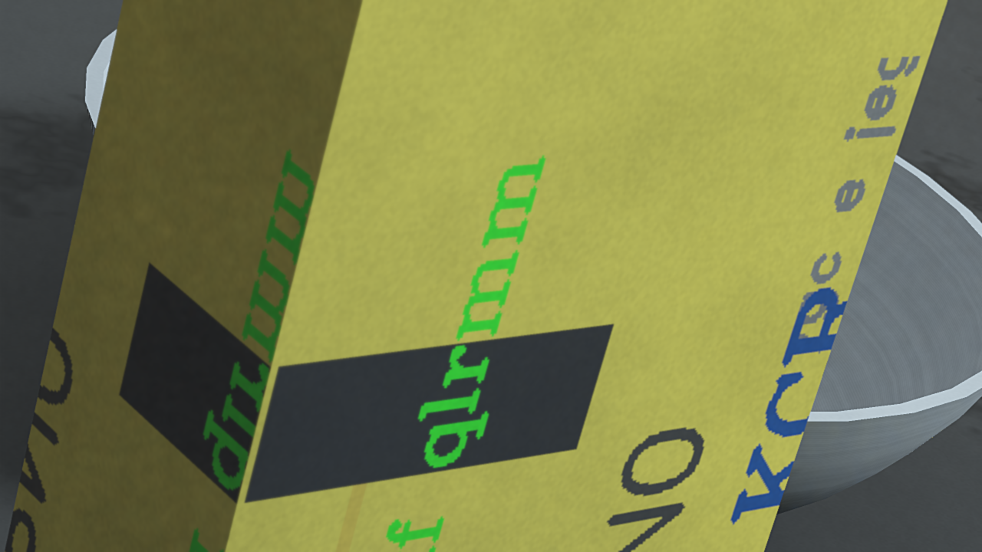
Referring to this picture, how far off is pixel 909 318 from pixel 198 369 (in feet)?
0.917

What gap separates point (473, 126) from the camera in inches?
12.07

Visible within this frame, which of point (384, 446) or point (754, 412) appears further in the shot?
point (754, 412)

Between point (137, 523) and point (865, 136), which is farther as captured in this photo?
point (865, 136)

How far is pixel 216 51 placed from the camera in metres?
0.307

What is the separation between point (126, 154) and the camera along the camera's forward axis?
32.1cm

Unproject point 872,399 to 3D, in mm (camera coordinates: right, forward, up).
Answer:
(70, 560, -23)

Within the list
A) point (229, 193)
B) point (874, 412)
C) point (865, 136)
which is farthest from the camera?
point (874, 412)

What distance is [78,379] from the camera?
33.2cm

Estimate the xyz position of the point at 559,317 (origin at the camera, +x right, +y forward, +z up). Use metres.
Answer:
(0.007, 0.329, -0.004)

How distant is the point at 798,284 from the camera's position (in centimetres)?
35.3

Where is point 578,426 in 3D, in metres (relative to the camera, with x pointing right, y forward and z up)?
(0.010, 0.340, -0.017)

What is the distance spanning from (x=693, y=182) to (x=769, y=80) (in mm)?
14

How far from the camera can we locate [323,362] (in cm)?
30.9

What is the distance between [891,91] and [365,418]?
7.5cm

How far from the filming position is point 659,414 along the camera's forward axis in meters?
0.348

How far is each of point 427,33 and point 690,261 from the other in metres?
0.055

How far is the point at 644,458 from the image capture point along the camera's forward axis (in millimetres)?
350

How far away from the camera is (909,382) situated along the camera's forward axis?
555 millimetres

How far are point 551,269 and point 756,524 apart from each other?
6.1cm

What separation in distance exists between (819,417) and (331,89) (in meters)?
0.201

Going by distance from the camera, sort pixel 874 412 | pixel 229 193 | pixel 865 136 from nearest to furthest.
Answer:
pixel 229 193 → pixel 865 136 → pixel 874 412
